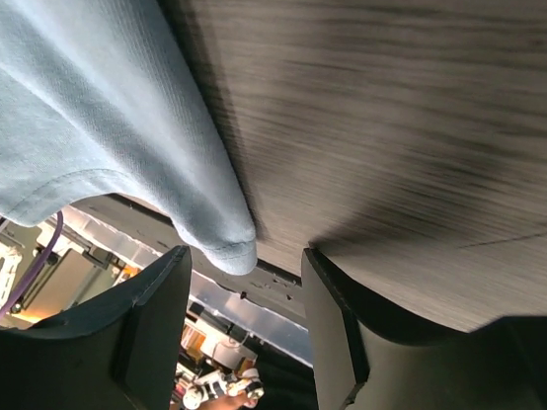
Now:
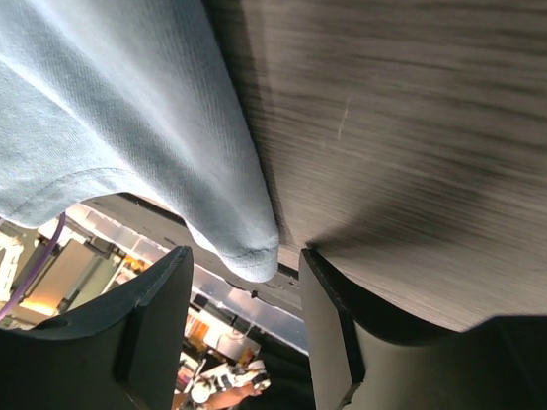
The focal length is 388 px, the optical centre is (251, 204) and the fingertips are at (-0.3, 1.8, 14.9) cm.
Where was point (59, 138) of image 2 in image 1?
[54, 140]
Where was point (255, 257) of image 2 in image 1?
[233, 249]
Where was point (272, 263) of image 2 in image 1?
[249, 255]
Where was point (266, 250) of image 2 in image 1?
[243, 243]
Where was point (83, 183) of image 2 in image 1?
[76, 183]
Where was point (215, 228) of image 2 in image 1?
[195, 221]
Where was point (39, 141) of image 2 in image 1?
[36, 143]
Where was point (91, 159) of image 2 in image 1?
[84, 160]
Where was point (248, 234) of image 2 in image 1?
[226, 227]
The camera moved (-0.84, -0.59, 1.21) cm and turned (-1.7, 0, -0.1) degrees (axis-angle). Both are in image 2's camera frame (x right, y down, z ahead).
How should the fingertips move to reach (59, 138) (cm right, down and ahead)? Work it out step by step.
In image 1: (54, 140)
Lens distortion: small
Without the rotation = (54, 140) rotated by (1.7, 0, 0.1) degrees = (53, 128)
Disparity in y = 128 − 138 = -10 px
Pixels from centre = 128 − 204 = -76 px
Depth = (focal length × move down − pixels from centre × move ahead) ÷ disparity = (388 × (-0.59) − (-76) × 1.21) ÷ (-10) = (-228.92 − (-91.96)) ÷ (-10) = -136.96 ÷ (-10) = 13.7 cm
Right of the camera = (x − centre x) × depth ÷ focal length = (59 − 251) × 13.7 ÷ 388 = -6.8 cm
Down from the camera = (y − centre y) × depth ÷ focal length = (138 − 204) × 13.7 ÷ 388 = -2.3 cm
From the fingertips = (right, down, depth) − fingertips = (-6.8, -2.3, 13.7) − (-0.3, 1.8, 14.9) = (-6.5, -4.1, -1.2) cm
Between the fingers? no
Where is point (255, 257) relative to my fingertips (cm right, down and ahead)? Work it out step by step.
In image 1: (233, 249)
Lens distortion: small
Without the rotation = (233, 249) rotated by (1.7, 0, 0.1) degrees = (233, 237)
Disparity in x = 233 − 255 = -22 px
Pixels from centre = 233 − 251 = -18 px
Depth = (focal length × move right − pixels from centre × move ahead) ÷ disparity = (388 × (-0.84) − (-18) × 1.21) ÷ (-22) = (-325.92 − (-21.78)) ÷ (-22) = -304.14 ÷ (-22) = 13.8 cm
Right of the camera = (x − centre x) × depth ÷ focal length = (255 − 251) × 13.8 ÷ 388 = 0.1 cm
Down from the camera = (y − centre y) × depth ÷ focal length = (257 − 204) × 13.8 ÷ 388 = 1.9 cm
From the fingertips = (right, down, depth) − fingertips = (0.1, 1.9, 13.8) − (-0.3, 1.8, 14.9) = (0.4, 0.1, -1.1) cm
Between the fingers? yes
